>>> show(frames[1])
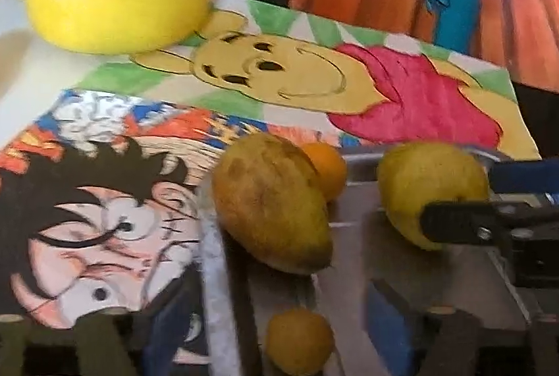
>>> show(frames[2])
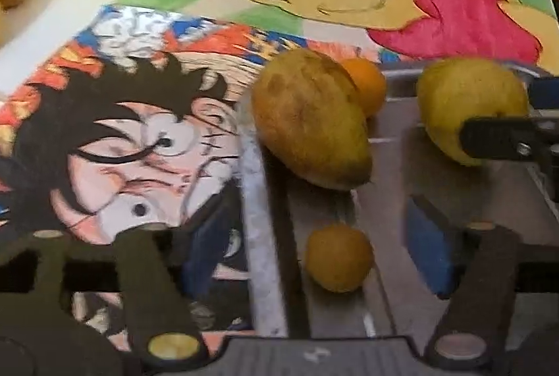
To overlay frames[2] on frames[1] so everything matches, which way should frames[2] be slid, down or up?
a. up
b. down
b
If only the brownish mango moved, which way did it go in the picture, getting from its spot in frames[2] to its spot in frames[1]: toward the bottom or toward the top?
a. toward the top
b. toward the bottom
b
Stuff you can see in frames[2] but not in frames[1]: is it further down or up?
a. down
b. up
a
